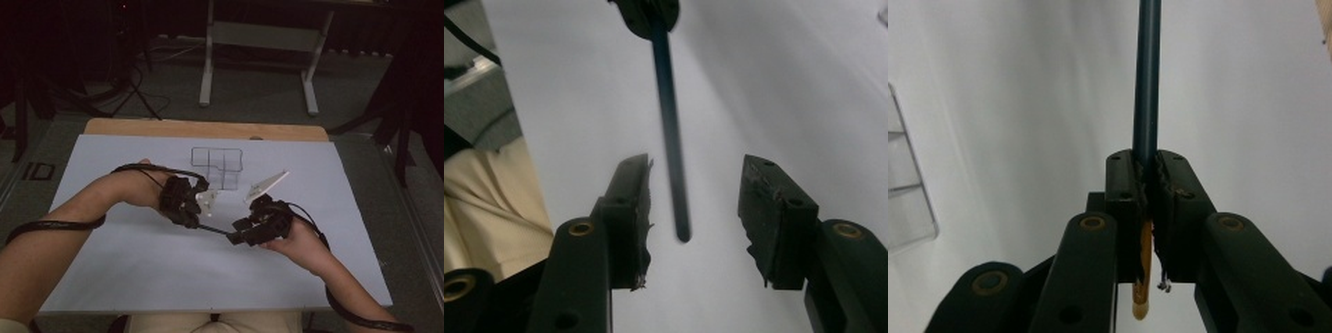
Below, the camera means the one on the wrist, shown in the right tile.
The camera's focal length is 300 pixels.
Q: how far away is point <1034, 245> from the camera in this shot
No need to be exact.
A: 23 cm.
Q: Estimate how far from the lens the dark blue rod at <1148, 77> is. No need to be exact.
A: 9 cm.
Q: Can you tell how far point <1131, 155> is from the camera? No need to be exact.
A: 9 cm.
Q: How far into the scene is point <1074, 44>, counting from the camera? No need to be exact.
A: 22 cm.
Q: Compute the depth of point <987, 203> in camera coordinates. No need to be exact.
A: 23 cm.
